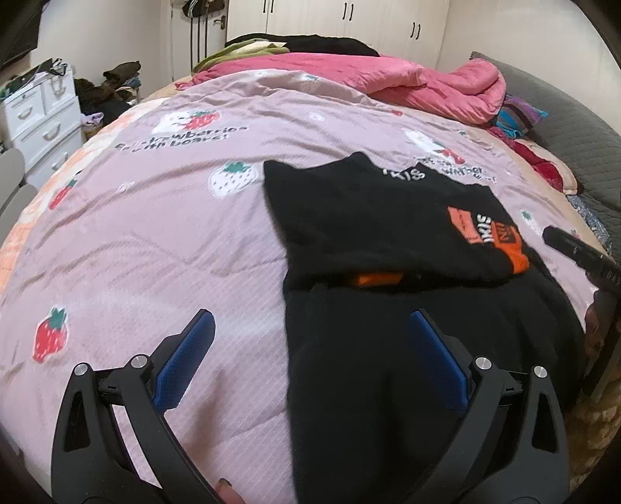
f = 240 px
Please identify which of the spot at column 306, row 147 and the spot at column 457, row 300 is nearest the camera.
Answer: The spot at column 457, row 300
What's the distance from my viewpoint to the pink strawberry-print quilt at pixel column 155, row 233?
Answer: 207mm
From this vantage point, how far off is the spot at column 447, row 400?
Answer: 63mm
What distance separates the spot at column 136, row 168 from the camera?
Answer: 272mm
Which of the spot at column 180, row 64 and the spot at column 269, row 68 is at the front, depth-wise?
Answer: The spot at column 269, row 68
How far away does the spot at column 398, row 229 sit from the point where this was shot?
Answer: 236mm
